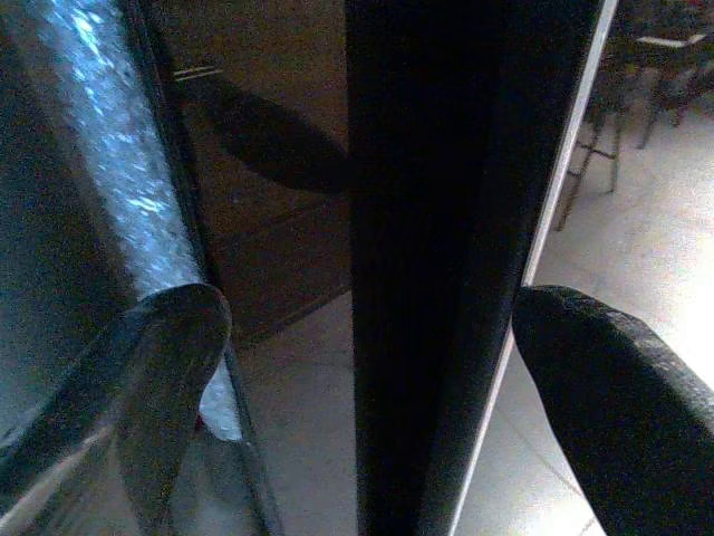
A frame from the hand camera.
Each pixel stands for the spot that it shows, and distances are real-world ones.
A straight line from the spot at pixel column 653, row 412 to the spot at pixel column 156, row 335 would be 76 mm long.
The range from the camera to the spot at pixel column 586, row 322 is 79 mm.
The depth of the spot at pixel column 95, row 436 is 57 mm.
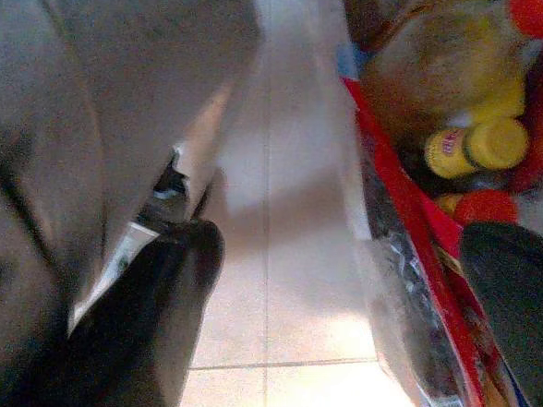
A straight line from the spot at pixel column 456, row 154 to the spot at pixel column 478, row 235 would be 194 mm long.
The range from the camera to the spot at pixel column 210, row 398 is 533 mm.
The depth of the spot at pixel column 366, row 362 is 528 mm.
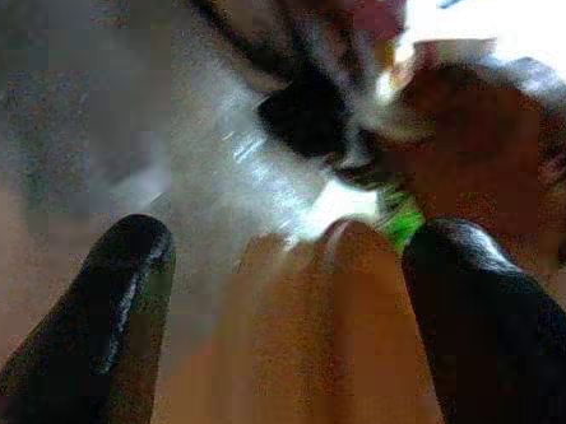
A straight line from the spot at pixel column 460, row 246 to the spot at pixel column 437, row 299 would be 10 mm long.
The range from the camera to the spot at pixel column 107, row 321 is 66 mm.
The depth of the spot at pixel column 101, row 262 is 80 mm.
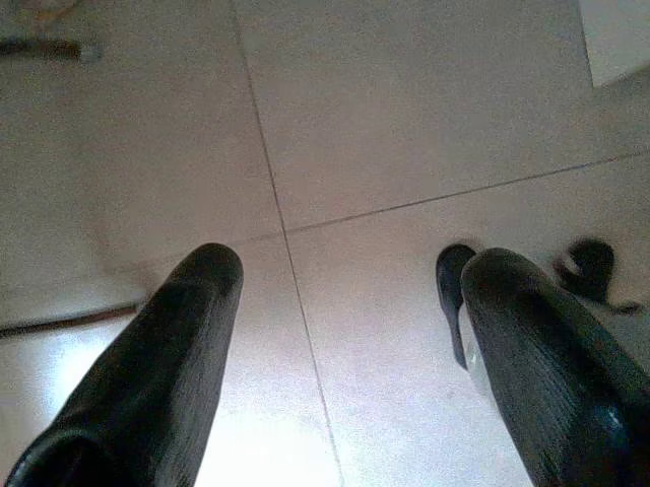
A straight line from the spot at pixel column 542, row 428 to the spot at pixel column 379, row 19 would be 641 mm long.
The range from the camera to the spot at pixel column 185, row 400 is 64 mm.
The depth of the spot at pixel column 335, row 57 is 608 mm.
